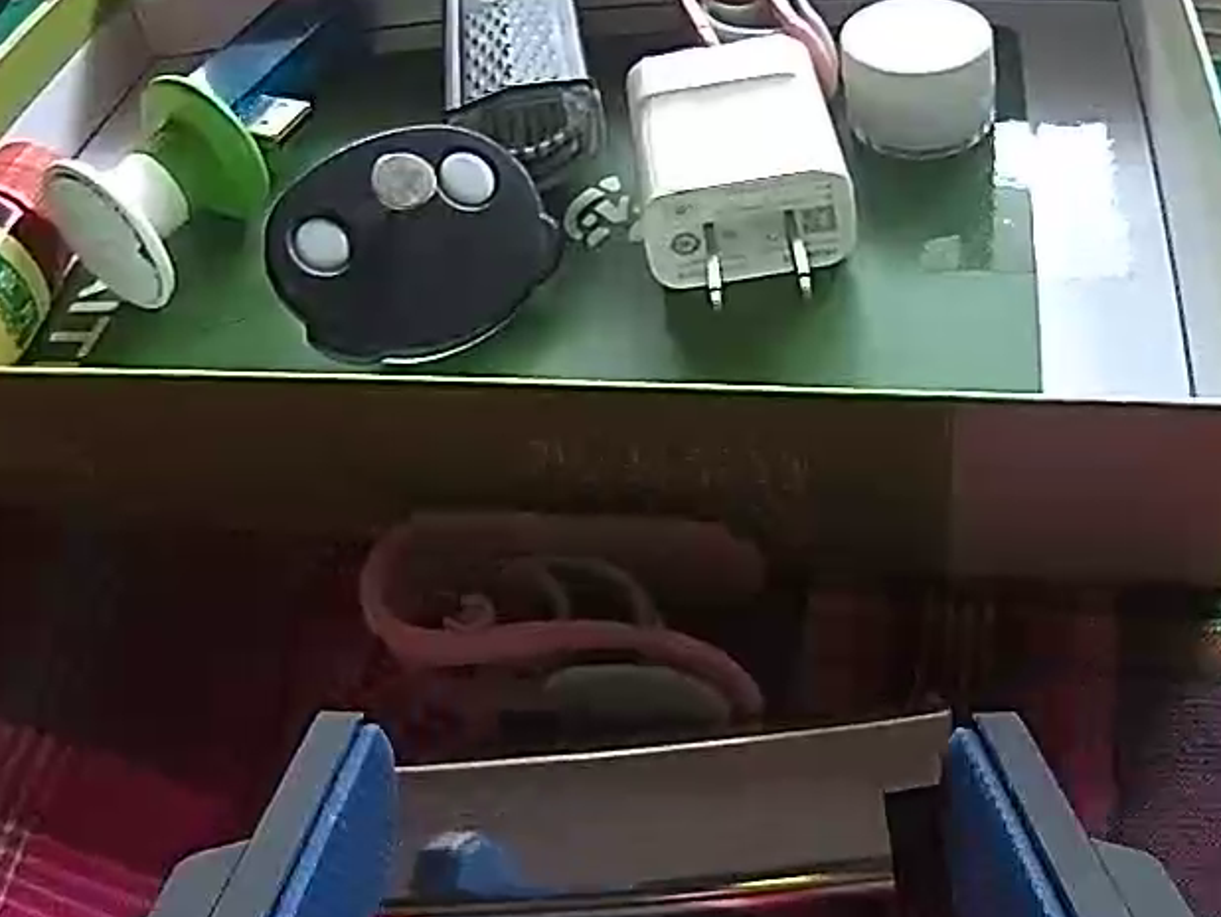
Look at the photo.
> If the image were mistakenly rotated 180 degrees, which side of centre would the black key fob land on, right or left?
Options: left | right
right
> Suppose the camera faces due south. Is the white charger on the west or east side of the black key fob?
Options: west | east
west
